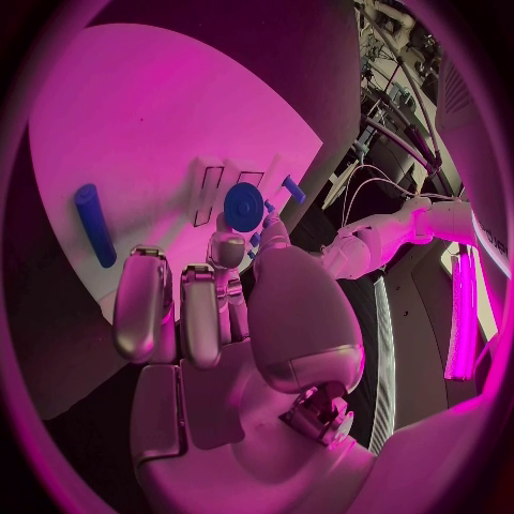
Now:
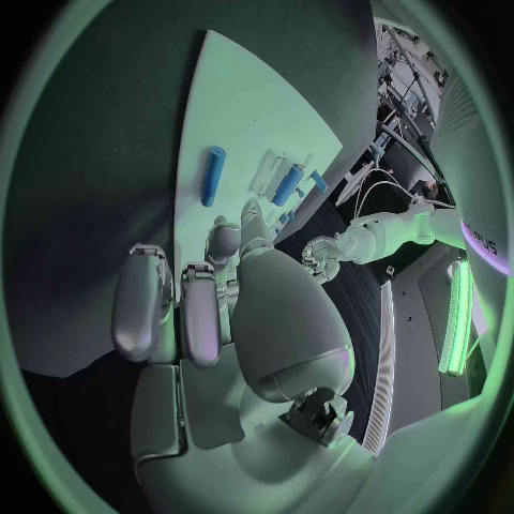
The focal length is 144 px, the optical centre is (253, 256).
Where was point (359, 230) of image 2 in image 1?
[348, 241]
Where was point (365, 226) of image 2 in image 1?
[356, 234]
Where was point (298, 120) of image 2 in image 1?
[239, 104]
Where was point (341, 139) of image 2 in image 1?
[320, 135]
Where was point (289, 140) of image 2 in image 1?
[232, 138]
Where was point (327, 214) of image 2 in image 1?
[314, 219]
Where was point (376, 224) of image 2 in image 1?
[368, 230]
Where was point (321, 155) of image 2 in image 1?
[294, 156]
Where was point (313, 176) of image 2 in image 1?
[285, 184]
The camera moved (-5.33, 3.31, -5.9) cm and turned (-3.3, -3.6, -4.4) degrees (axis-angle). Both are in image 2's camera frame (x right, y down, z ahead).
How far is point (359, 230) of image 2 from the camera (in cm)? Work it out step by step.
Same point in image 1: (348, 241)
Lens distortion: too large to triangulate
Depth ≈ 33.5 cm
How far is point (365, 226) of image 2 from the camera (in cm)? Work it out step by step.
Same point in image 1: (356, 234)
Lens distortion: too large to triangulate
Depth ≈ 35.2 cm
